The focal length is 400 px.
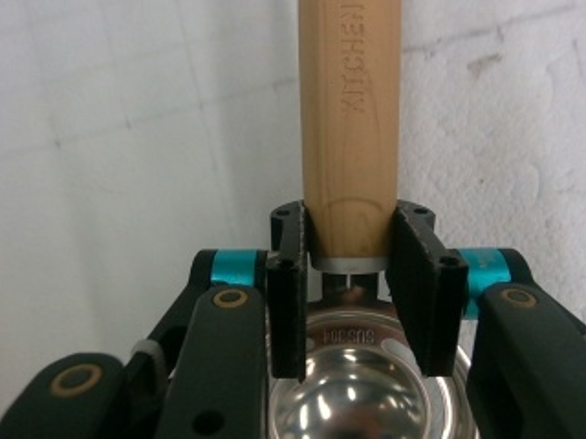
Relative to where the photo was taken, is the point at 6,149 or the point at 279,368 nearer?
the point at 279,368

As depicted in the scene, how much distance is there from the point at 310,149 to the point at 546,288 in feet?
0.274

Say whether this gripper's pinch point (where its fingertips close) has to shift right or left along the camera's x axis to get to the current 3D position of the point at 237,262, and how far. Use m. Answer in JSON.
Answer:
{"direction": "left", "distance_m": 0.024}

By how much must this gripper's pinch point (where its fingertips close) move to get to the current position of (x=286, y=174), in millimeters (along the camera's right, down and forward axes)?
(-15, -20, 10)

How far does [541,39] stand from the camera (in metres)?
0.118

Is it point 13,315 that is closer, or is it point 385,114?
point 385,114

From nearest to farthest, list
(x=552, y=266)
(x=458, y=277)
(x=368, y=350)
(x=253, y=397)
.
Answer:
(x=253, y=397) → (x=458, y=277) → (x=368, y=350) → (x=552, y=266)

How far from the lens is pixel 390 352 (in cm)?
8.9

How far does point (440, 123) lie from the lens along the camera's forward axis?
0.390ft

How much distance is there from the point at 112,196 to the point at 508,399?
116 mm

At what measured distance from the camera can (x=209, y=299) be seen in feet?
0.225

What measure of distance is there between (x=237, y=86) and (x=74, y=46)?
55 millimetres

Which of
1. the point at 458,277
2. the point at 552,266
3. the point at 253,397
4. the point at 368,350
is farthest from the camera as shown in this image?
the point at 552,266

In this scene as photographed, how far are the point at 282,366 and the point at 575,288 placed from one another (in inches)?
3.70

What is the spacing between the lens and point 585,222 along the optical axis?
0.376 feet

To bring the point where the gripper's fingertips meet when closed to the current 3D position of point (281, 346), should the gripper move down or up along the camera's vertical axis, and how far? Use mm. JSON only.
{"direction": "down", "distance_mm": 18}

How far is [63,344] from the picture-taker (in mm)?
125

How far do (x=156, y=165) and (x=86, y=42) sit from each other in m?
0.046

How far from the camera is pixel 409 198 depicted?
0.389 ft

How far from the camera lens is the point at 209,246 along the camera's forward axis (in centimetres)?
12.3

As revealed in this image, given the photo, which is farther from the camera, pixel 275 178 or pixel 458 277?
pixel 275 178

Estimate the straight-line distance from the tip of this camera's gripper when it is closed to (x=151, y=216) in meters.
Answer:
0.058

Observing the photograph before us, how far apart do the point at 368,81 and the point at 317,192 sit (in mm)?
27

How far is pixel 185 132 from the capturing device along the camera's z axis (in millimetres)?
125

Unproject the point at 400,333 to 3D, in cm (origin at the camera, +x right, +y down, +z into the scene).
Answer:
(2.5, 2.6, 9.0)

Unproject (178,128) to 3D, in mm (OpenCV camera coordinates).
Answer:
(-35, -28, 125)

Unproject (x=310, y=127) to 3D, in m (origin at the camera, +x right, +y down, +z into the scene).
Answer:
(0.004, -0.021, 0.091)
